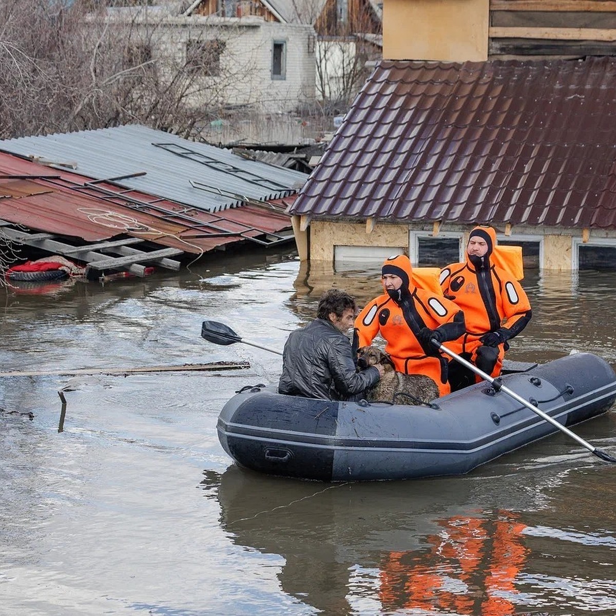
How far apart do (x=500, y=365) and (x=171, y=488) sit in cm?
304

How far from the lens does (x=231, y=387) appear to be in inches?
450

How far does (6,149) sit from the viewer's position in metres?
21.0

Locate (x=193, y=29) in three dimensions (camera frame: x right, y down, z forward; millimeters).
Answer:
(-3770, -9150, 39031)

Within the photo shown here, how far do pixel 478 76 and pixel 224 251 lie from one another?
516cm

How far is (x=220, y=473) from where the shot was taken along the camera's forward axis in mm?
8953

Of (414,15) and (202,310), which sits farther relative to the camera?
(414,15)

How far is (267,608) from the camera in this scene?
663 centimetres

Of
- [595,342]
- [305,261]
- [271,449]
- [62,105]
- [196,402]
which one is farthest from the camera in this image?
[62,105]

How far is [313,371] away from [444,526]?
155 centimetres

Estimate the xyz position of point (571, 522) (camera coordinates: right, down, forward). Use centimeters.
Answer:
(174, 142, 786)

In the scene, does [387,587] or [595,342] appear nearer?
[387,587]

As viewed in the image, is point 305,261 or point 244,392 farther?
point 305,261

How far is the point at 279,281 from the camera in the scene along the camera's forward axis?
17.7 metres

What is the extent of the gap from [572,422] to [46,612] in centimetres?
507

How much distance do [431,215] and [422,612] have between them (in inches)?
449

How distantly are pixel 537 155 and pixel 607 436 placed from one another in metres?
8.77

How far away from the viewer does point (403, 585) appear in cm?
690

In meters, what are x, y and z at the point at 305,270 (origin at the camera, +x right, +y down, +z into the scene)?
(-0.04, -0.58, 18.30)

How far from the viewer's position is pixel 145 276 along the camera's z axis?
1798 cm

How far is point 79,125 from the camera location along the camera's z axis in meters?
27.9

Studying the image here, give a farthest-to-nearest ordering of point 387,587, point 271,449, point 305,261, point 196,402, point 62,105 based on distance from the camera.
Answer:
1. point 62,105
2. point 305,261
3. point 196,402
4. point 271,449
5. point 387,587

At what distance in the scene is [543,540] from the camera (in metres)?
7.54
